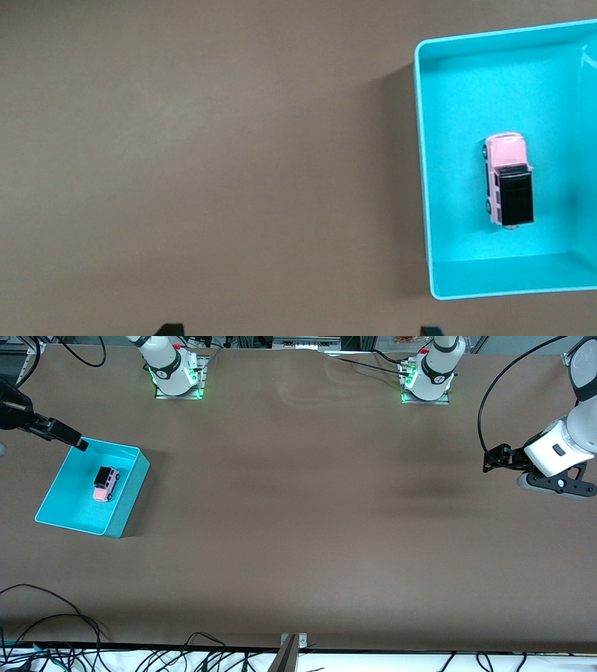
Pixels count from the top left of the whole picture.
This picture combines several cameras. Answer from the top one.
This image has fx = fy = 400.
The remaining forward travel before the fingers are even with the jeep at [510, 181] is 36.5 cm.
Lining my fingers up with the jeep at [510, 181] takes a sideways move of 24.9 cm to the right.
